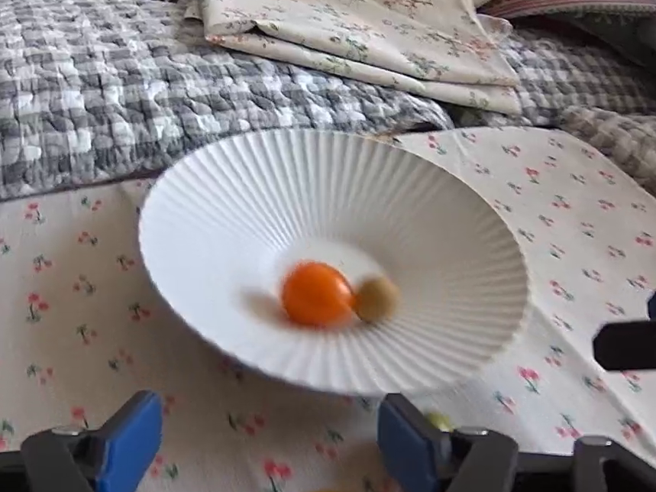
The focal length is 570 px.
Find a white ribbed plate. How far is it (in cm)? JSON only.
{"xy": [250, 206], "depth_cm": 34.3}
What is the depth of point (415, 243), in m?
0.342
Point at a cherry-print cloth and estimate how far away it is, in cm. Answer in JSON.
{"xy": [0, 323], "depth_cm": 27.6}
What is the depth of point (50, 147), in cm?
35.2
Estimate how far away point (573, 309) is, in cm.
33.5
